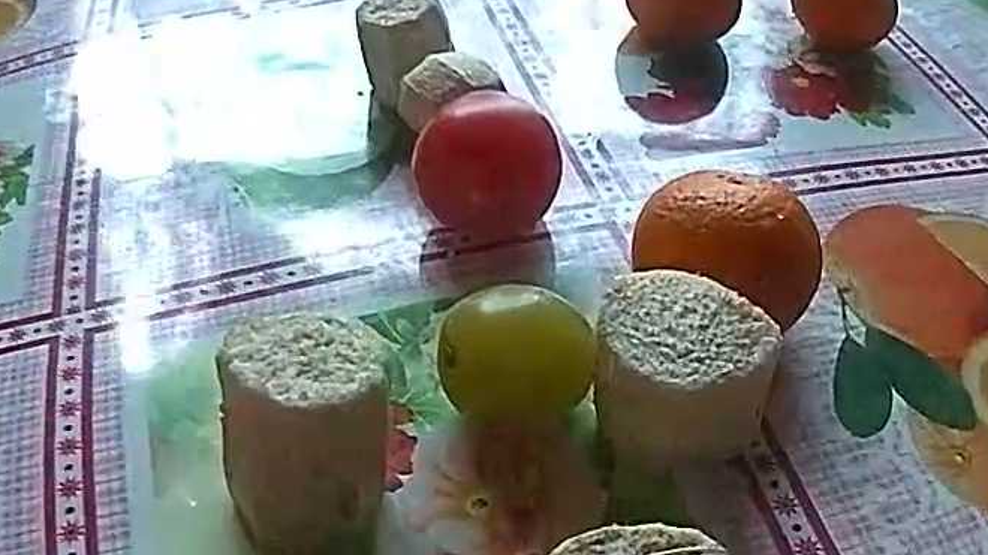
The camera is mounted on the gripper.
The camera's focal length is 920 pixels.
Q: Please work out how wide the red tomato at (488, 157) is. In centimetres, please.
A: About 3.1cm.
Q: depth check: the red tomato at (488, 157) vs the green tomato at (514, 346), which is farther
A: Probably the red tomato.
